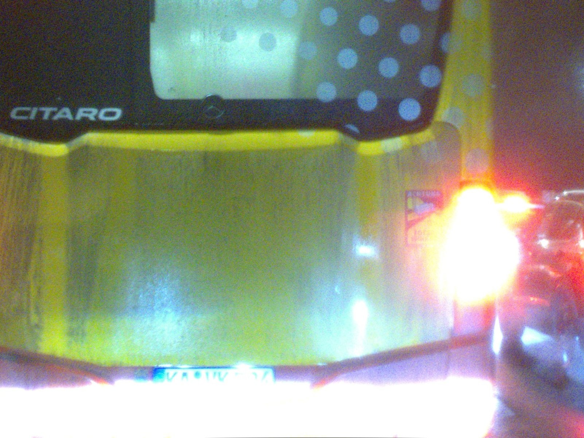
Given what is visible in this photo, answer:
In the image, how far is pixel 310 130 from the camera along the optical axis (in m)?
5.34

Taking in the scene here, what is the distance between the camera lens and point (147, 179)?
17.6ft

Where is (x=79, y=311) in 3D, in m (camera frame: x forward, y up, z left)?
(5.37, -0.40, 0.91)

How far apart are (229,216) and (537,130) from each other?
1.37 metres

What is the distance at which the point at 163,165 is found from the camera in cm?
538

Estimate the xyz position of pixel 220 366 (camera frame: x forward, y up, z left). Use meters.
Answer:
(5.43, -0.64, 0.31)

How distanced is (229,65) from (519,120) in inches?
49.3

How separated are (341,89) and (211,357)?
4.19 ft

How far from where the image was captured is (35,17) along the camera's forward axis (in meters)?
5.36

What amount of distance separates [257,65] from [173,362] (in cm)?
132

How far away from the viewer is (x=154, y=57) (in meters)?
5.34

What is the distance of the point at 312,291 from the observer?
211 inches

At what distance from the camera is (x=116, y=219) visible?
5352mm

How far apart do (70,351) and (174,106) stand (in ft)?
3.73

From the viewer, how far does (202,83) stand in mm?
5341

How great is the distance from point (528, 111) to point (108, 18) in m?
1.83

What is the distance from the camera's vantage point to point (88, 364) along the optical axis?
538cm

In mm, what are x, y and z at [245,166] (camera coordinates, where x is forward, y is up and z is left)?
(5346, 224, 197)
